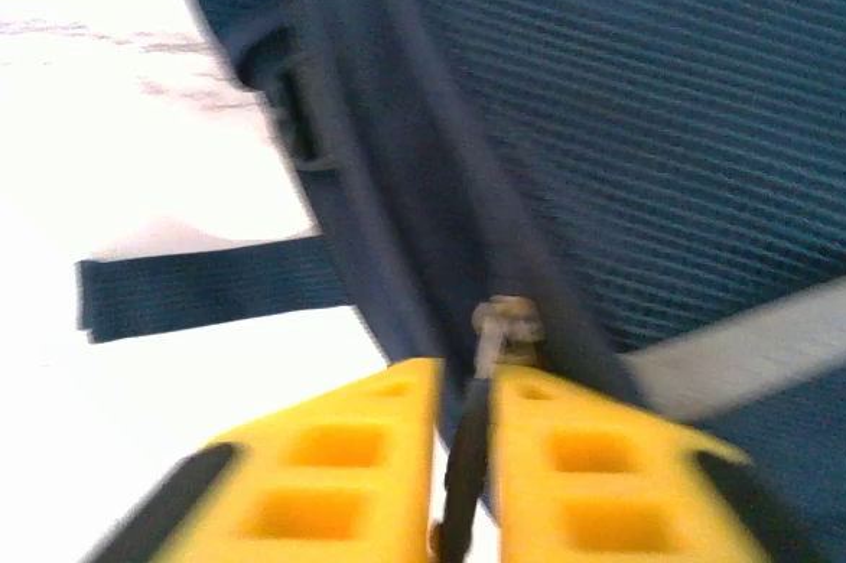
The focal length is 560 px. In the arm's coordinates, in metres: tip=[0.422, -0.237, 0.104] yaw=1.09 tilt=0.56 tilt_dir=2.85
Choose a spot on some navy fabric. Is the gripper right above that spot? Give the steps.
Navy fabric: pixel (139, 296)
Where the gripper would land: (465, 391)
Gap right in the image ≈ -0.123 m
Gap up in the image ≈ 0.004 m
Image right, in the arm's axes = (cos(yaw), sin(yaw)) = (cos(1.09), sin(1.09)) = (0.462, 0.887)
Image up, in the arm's axes = (-sin(yaw), cos(yaw)) = (-0.887, 0.462)
Move = gap right × image right + gap up × image up = -0.123 × (0.462, 0.887) + 0.004 × (-0.887, 0.462) = (-0.060, -0.107) m
New position = tip + move = (0.422, -0.237) + (-0.060, -0.107) = (0.362, -0.344) m
Distance to move = √((-0.060)² + (-0.107)²) = 0.123 m
Lined up (within 0.02 m)? 0.123 ≥ 0.02, so no
